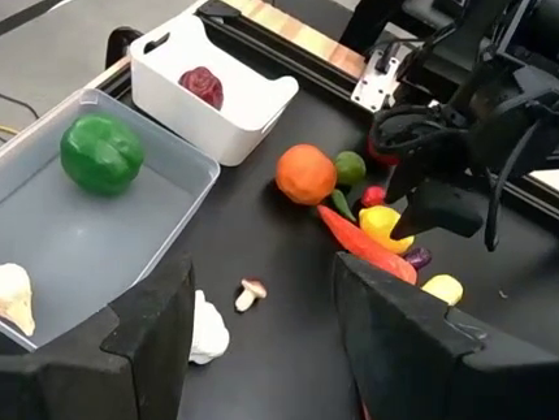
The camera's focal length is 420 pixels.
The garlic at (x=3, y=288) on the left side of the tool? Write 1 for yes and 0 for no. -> 1
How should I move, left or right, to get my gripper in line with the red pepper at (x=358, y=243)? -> right
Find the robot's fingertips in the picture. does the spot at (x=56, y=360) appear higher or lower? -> In the picture, the spot at (x=56, y=360) appears lower than the robot's fingertips.
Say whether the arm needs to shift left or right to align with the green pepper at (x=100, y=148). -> The answer is left.
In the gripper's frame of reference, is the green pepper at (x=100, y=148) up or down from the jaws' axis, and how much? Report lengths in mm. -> Go 46 mm down.
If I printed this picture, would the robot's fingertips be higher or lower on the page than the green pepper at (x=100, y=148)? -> The robot's fingertips are lower in the picture.
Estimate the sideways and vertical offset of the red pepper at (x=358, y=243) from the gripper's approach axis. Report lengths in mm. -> Move 148 mm right and 173 mm down.
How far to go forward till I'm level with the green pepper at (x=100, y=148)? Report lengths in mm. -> Estimated 325 mm.
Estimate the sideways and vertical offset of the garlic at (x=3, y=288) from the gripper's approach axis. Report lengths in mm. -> You'd move 203 mm left and 140 mm down.
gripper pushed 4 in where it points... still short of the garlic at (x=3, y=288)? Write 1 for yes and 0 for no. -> 1
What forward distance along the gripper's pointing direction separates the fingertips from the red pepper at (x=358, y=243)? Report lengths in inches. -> Approximately 14.4 in.
